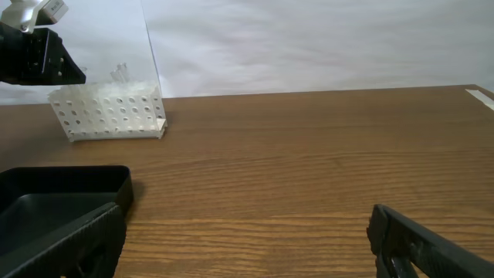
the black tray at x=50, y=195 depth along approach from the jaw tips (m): 0.20
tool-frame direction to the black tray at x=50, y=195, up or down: down
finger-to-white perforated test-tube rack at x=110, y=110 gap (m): 0.43
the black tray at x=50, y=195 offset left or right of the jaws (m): left 0.28
